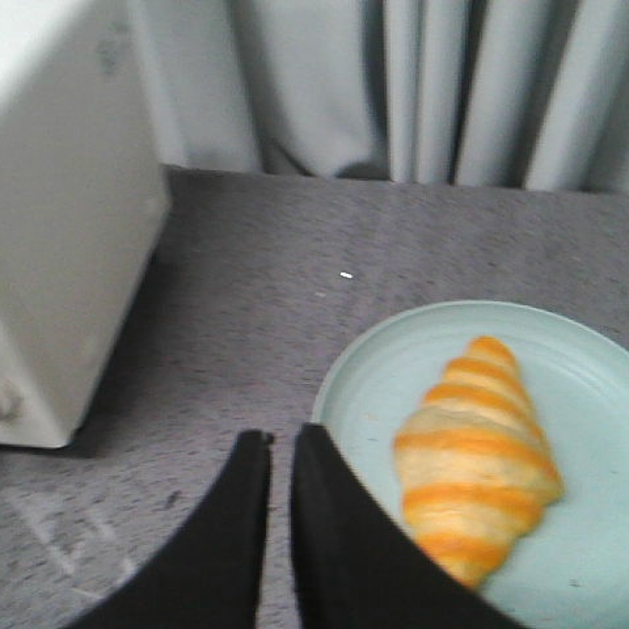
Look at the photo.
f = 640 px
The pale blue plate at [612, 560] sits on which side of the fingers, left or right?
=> right
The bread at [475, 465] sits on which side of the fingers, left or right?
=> right
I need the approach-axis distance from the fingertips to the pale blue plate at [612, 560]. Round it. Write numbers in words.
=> fifteen centimetres
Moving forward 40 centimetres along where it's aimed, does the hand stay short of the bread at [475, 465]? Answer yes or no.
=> no
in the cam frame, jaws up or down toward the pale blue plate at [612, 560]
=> down
